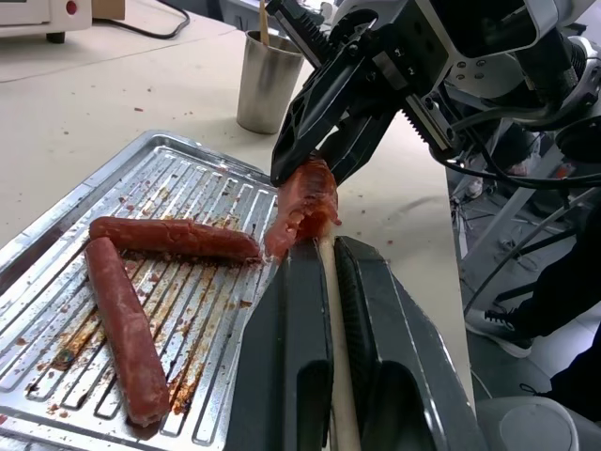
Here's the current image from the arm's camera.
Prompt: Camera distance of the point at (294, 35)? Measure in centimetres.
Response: Estimated at 18.6cm.

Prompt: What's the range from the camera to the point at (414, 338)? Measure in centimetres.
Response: Estimated at 6.4cm.

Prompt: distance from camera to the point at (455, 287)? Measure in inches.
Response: About 10.8in from the camera.

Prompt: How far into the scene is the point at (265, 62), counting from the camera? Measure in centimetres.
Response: 34.5cm or so.

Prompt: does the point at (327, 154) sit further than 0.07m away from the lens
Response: Yep.

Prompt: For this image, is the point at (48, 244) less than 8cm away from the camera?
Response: Nope.

